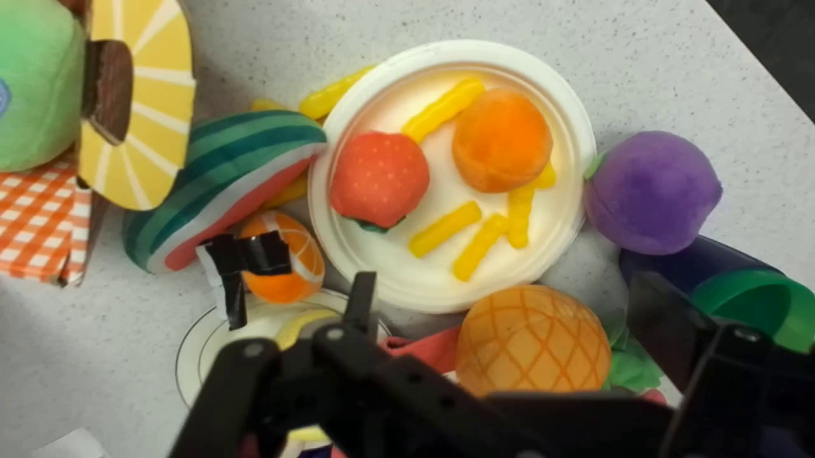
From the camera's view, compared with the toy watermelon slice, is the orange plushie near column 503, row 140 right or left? right
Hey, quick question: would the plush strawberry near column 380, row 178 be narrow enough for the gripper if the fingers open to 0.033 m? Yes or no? No
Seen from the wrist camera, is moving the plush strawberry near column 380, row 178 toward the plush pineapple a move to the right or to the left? right
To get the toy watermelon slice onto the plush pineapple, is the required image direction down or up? down
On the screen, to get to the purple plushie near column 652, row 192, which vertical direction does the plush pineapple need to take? up
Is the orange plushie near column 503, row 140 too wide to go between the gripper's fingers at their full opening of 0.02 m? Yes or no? Yes
